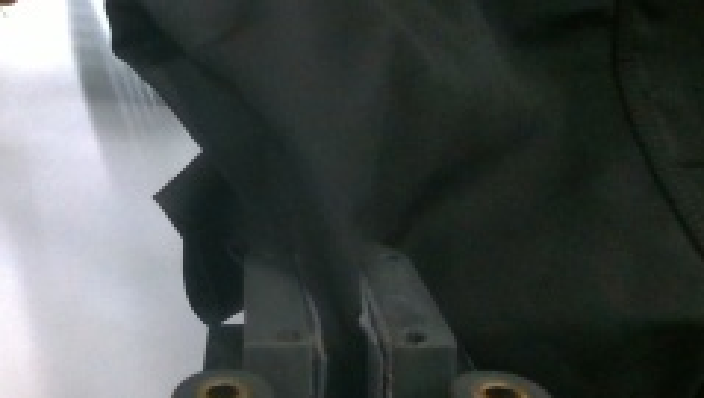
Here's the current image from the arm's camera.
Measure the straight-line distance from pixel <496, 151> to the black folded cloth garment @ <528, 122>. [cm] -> 1.3
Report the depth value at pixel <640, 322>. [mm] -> 132
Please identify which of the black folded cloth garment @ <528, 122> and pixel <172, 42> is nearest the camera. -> pixel <172, 42>
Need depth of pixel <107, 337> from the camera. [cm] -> 20.0
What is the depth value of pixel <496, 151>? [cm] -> 14.7
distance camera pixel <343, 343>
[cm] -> 8.9
